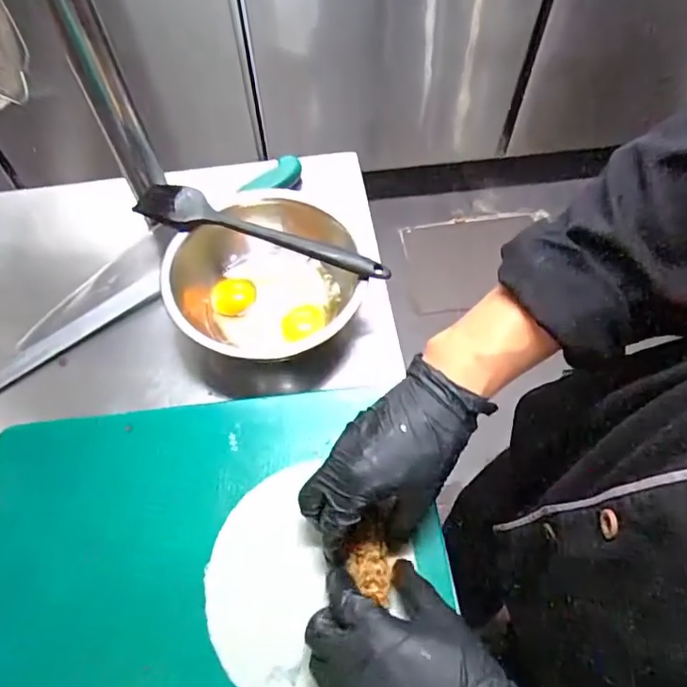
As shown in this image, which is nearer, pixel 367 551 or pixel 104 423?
pixel 367 551

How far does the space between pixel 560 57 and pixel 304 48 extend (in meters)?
0.691

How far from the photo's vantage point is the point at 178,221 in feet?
1.645

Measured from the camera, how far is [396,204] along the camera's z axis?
1.740 metres

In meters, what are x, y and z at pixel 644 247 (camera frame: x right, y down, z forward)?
(0.181, -0.057, 0.330)

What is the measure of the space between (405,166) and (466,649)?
152.0 cm

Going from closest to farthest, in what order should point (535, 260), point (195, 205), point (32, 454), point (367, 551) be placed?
point (535, 260) < point (367, 551) < point (32, 454) < point (195, 205)

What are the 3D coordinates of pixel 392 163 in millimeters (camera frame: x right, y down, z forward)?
(147, -536, 1630)

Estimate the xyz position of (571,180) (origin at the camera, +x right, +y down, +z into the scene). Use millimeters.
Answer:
(750, -537, 1803)

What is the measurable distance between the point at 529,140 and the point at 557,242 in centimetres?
150.3

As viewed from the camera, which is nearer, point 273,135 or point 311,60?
point 311,60

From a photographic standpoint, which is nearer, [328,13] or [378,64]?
[328,13]

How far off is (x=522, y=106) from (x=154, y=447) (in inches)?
58.86

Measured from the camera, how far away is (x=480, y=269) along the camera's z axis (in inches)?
72.53

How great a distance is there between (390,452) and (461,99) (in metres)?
1.369

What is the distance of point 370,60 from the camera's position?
159.9 centimetres

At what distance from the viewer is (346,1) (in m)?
1.377

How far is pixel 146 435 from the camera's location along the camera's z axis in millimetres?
459

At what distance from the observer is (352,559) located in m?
0.389

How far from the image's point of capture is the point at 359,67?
1.615 m

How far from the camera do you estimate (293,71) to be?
159.3 cm

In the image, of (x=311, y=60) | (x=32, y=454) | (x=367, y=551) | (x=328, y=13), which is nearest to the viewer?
(x=367, y=551)

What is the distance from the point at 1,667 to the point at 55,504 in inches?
4.59
